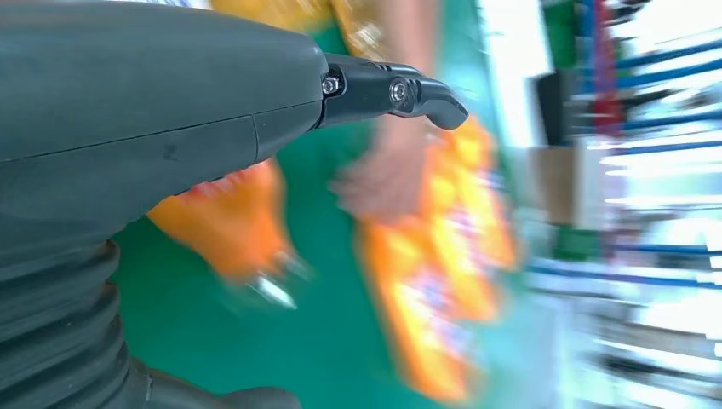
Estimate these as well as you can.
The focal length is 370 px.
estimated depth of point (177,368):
24.4 cm.
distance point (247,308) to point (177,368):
6.4 cm.
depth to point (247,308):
29.2 cm.
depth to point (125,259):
21.9 cm.
